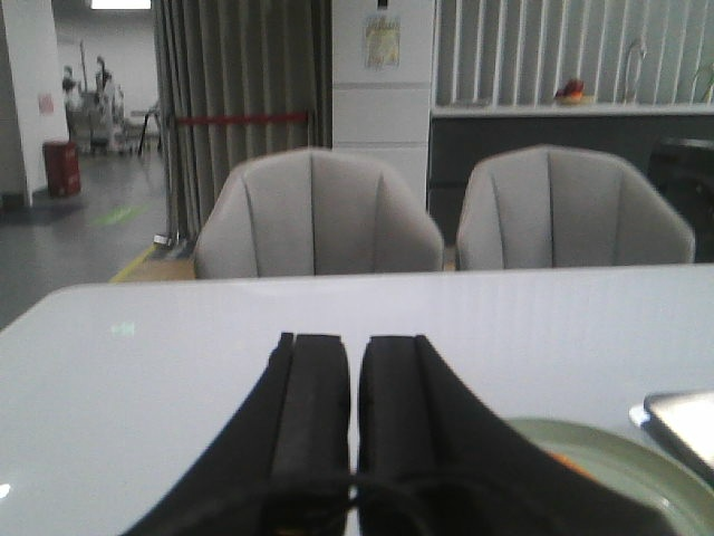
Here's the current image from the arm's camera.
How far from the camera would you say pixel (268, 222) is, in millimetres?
Approximately 1123 millimetres
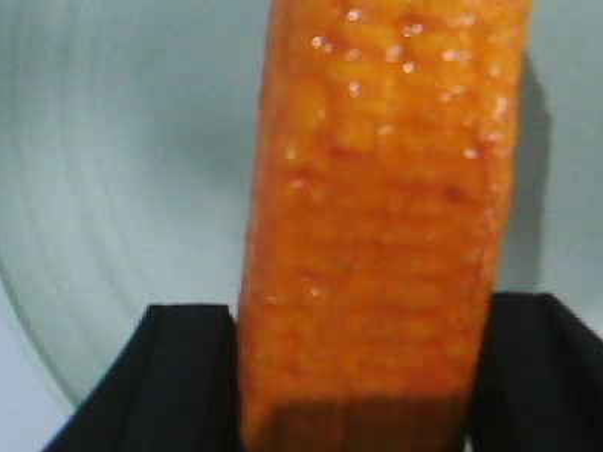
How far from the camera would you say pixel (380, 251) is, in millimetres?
Approximately 92 millimetres
